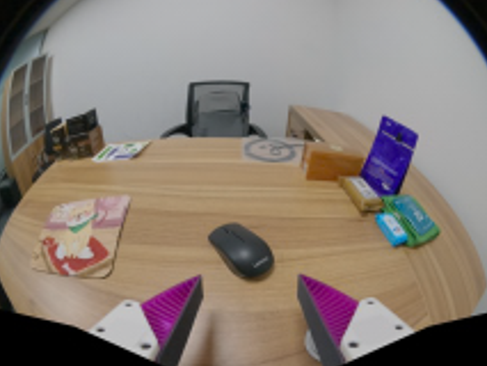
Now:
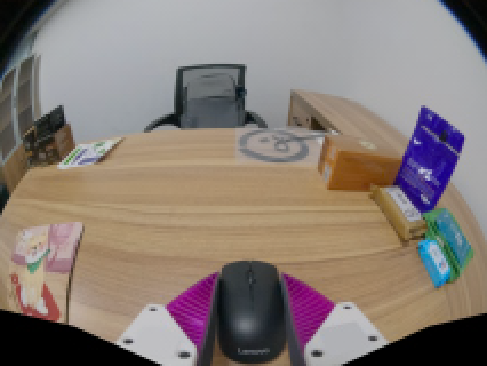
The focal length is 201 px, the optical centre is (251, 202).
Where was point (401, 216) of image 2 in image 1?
[358, 194]
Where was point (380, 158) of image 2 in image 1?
[345, 157]
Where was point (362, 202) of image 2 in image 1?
[331, 187]
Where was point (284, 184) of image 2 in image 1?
[275, 175]
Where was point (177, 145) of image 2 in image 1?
[197, 148]
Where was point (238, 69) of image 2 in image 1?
[243, 87]
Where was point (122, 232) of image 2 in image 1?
[164, 200]
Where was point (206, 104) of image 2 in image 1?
[215, 117]
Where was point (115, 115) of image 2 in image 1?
[127, 123]
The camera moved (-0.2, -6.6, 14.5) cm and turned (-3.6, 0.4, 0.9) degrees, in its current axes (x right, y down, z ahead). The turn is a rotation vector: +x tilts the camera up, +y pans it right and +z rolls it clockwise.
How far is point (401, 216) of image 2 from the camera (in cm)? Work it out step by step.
Match in image 1: (358, 194)
Lens distortion: too large to triangulate
Depth by eye ≈ 24.4 cm
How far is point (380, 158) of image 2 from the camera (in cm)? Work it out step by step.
Match in image 1: (345, 157)
Lens distortion: too large to triangulate
Depth by eye ≈ 29.2 cm
